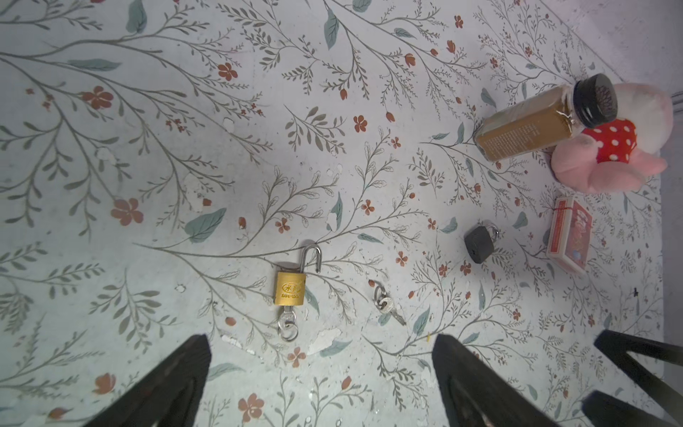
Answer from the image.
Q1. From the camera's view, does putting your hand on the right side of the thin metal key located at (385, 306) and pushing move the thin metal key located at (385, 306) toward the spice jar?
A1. no

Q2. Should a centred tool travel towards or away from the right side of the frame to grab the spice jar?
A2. towards

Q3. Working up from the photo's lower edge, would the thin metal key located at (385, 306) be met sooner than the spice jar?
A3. yes

